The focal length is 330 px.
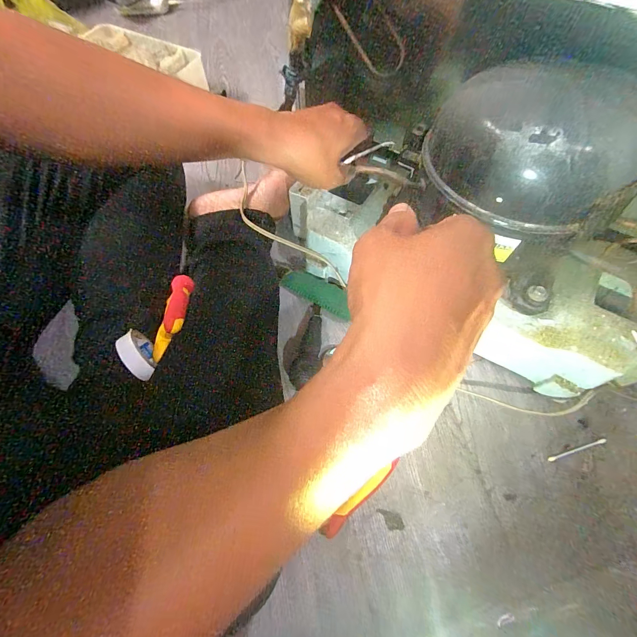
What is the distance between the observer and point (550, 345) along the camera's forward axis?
1.122 feet

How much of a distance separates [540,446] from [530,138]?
33.0cm

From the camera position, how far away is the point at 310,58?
30.3 centimetres

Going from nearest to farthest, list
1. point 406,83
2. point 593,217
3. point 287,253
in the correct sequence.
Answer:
point 593,217
point 406,83
point 287,253

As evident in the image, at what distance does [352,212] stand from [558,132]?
8.85 inches

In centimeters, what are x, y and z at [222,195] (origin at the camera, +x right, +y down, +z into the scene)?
(-13.1, -16.9, 45.3)

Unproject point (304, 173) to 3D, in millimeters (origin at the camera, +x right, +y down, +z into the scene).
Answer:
(-14, -144, 328)

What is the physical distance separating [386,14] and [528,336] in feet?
1.055

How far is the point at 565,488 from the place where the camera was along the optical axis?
36.0 centimetres

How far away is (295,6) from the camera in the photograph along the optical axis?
25.1cm

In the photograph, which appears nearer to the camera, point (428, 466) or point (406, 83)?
point (406, 83)

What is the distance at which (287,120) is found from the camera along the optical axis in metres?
0.303

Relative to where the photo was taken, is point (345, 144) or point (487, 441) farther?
point (487, 441)

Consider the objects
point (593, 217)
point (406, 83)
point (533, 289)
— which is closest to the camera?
point (593, 217)

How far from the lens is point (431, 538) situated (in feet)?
1.094

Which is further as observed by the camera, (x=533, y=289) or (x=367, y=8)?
(x=533, y=289)

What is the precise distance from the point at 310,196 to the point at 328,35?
0.543 feet

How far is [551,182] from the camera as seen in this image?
0.786ft

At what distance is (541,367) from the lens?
14.55 inches

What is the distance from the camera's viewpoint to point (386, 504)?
349mm

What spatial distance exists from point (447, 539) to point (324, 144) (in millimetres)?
406

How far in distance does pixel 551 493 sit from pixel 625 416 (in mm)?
127

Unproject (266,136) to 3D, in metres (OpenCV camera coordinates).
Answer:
(-0.046, -0.161, 0.292)
